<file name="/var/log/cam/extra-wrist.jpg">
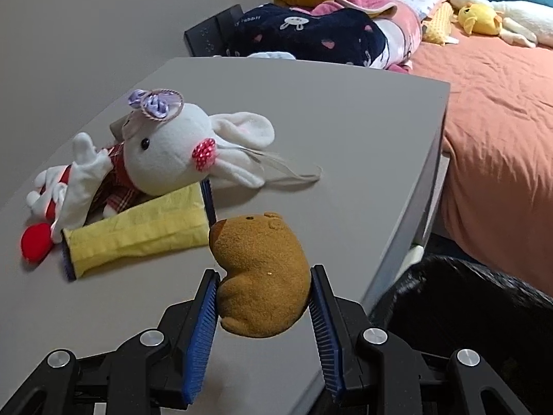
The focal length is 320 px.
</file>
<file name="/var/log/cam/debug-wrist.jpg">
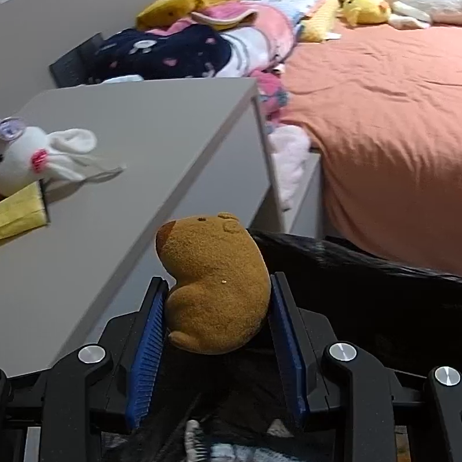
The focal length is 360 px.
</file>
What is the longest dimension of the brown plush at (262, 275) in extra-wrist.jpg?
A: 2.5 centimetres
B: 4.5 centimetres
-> B
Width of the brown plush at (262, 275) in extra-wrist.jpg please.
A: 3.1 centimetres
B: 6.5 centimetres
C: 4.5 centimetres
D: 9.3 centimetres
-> A
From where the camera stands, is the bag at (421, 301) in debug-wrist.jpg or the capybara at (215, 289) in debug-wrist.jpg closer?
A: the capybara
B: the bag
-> A
